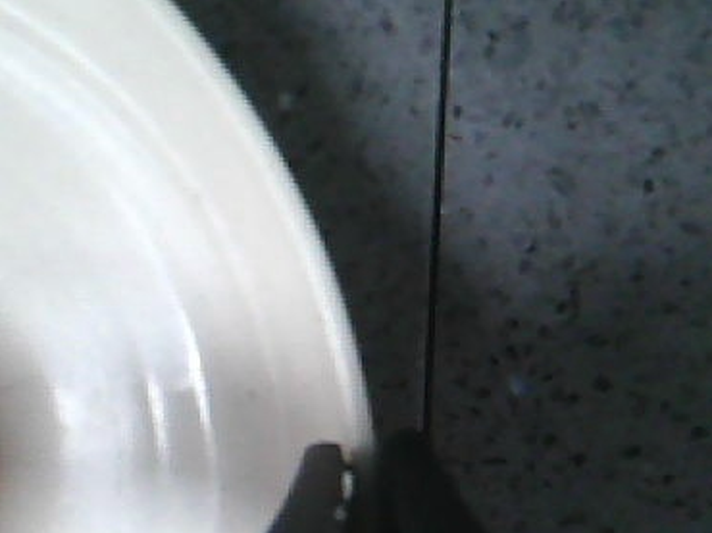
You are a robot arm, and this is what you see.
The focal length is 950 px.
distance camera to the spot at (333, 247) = 148 millimeters
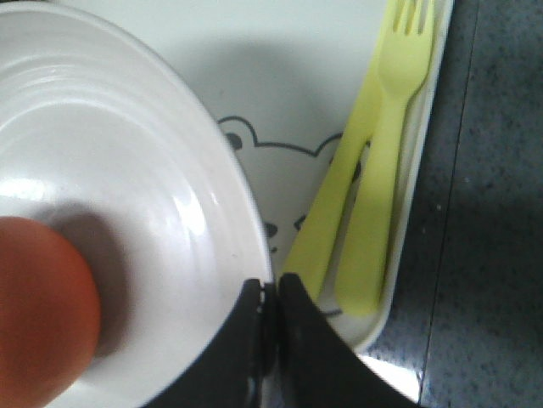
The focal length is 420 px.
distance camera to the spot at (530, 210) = 193 millimeters
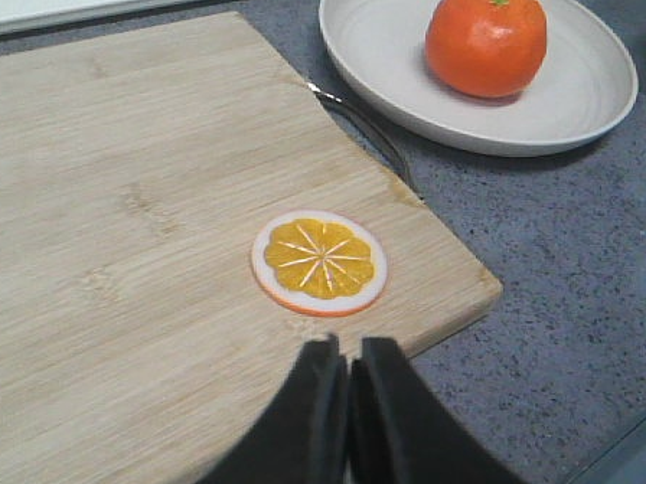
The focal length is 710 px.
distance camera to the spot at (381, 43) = 451 millimeters
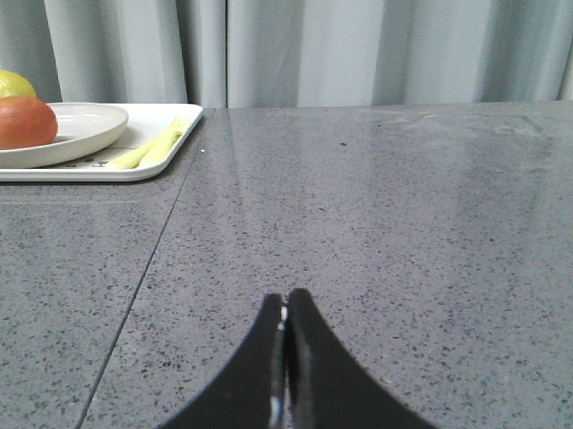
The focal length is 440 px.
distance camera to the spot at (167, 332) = 239 millimeters
